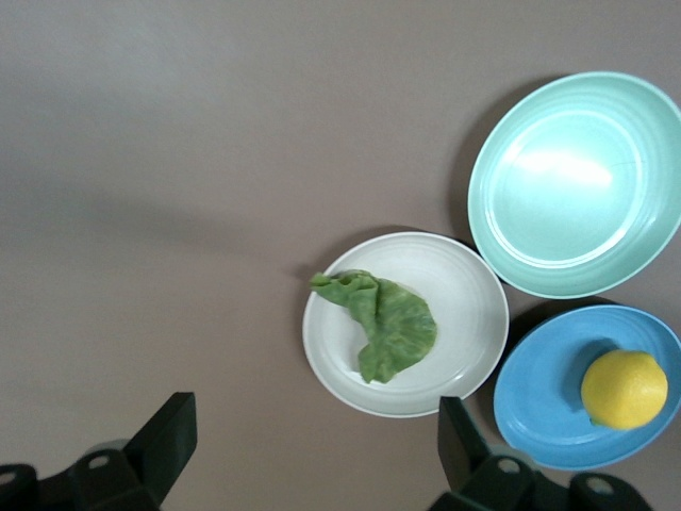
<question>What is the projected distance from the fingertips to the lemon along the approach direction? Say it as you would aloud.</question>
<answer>twenty-one centimetres</answer>
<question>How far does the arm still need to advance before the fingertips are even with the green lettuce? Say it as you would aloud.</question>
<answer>twenty-four centimetres</answer>
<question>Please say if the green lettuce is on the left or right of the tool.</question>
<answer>right</answer>
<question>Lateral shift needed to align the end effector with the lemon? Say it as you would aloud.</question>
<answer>right twenty-seven centimetres</answer>
